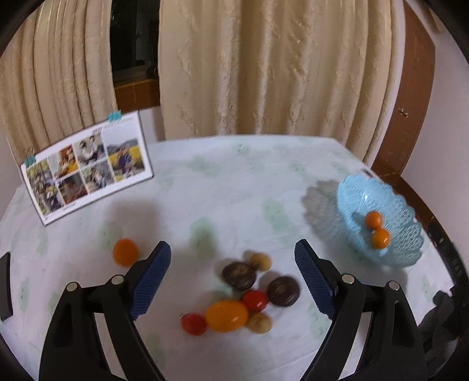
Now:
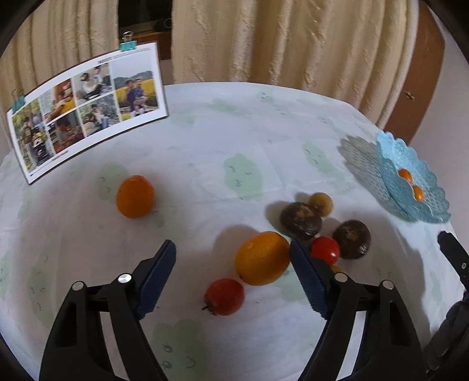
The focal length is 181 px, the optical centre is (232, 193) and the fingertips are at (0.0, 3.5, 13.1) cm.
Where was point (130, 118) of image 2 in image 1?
[123, 179]
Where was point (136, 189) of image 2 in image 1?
[126, 248]
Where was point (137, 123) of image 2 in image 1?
[128, 183]
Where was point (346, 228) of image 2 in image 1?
[276, 283]
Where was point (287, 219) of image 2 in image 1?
[224, 276]
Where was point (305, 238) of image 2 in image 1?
[238, 291]
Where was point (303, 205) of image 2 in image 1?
[241, 264]
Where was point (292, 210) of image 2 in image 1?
[230, 269]
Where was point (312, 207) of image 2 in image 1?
[250, 266]
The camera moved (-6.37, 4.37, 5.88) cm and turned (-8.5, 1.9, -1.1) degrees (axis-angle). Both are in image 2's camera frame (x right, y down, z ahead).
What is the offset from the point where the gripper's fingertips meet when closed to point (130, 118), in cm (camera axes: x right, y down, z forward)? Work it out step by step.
In image 1: (123, 179)
Lens distortion: too large to triangulate
Estimated depth ≈ 23.9 cm
Right of the camera ≈ -16.4 cm
Down from the camera ≈ -12.1 cm
Offset = (right, down, depth) - fingertips = (-16.4, -12.1, 23.9) - (0.0, 3.5, 13.1) = (-16.4, -15.6, 10.8) cm
Between the fingers? no
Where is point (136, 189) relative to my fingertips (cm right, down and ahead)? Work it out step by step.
In image 1: (126, 248)
Lens distortion: too large to triangulate
Estimated depth ≈ 13.9 cm
Right of the camera ≈ -8.3 cm
Down from the camera ≈ -0.3 cm
Offset = (right, down, depth) - fingertips = (-8.3, -0.3, 13.9) - (0.0, 3.5, 13.1) = (-8.3, -3.8, 0.8) cm
Between the fingers? no
